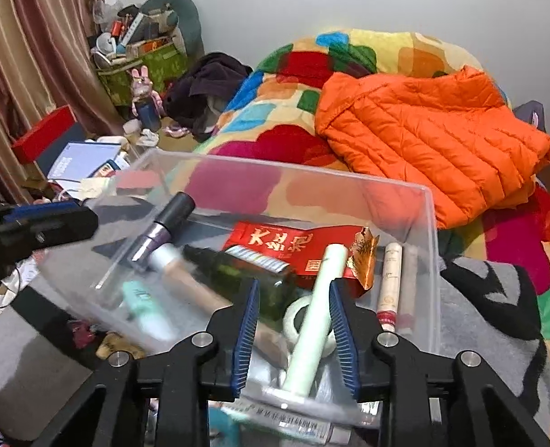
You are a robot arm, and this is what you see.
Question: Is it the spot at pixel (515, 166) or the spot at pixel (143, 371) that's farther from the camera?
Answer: spot at pixel (515, 166)

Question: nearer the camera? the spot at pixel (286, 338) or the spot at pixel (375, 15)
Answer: spot at pixel (286, 338)

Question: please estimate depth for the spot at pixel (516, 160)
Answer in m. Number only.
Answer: 0.304

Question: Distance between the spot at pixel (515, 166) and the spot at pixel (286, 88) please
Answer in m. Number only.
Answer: 0.559

